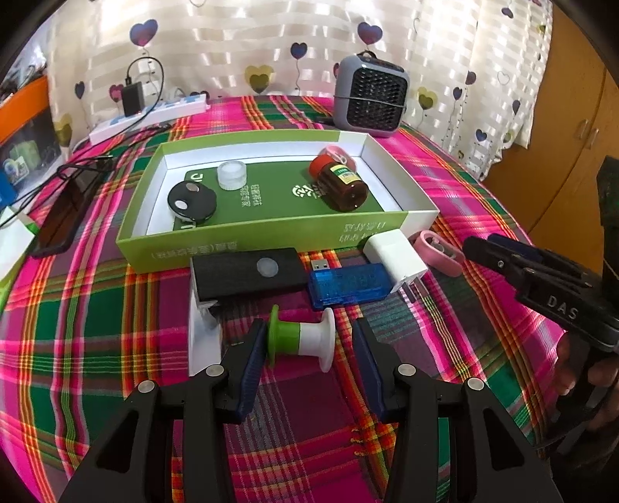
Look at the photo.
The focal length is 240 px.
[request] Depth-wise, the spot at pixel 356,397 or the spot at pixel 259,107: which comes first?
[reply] spot at pixel 356,397
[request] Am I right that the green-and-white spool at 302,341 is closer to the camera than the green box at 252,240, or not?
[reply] yes
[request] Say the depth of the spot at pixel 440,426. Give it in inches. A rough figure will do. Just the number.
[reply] 4
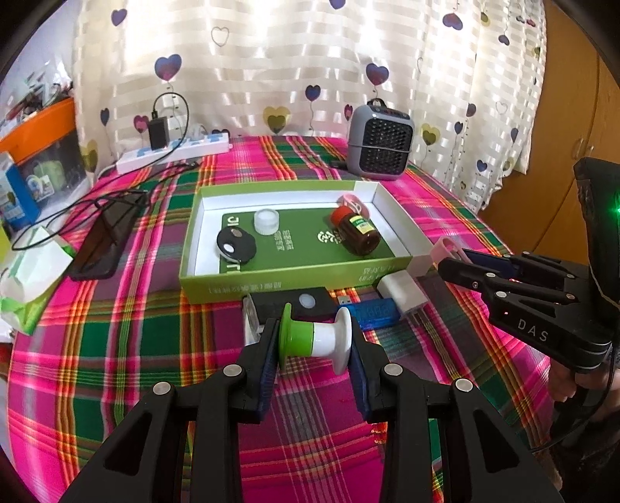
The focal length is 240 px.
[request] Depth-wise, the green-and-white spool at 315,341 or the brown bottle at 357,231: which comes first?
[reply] green-and-white spool
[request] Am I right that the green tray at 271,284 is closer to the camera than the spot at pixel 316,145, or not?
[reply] yes
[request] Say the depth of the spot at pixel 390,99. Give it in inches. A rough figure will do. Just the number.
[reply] 20
